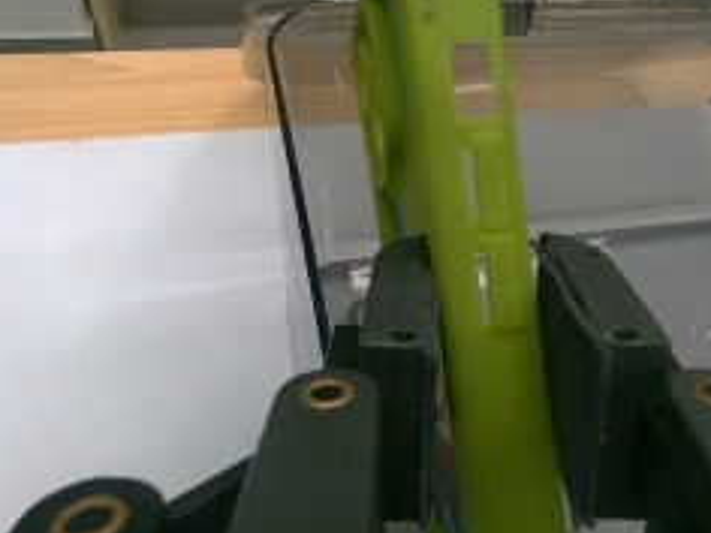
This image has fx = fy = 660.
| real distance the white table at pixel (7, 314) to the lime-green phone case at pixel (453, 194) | 17.6 cm |
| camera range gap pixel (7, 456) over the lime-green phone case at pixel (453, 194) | 9.5 cm |
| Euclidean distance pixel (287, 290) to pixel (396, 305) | 14.3 cm |
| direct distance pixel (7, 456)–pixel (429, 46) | 16.3 cm |
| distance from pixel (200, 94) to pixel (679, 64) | 21.7 cm |
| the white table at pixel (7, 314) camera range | 21.7 cm |
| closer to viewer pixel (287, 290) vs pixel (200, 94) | pixel (287, 290) |
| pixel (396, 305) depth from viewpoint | 8.7 cm |
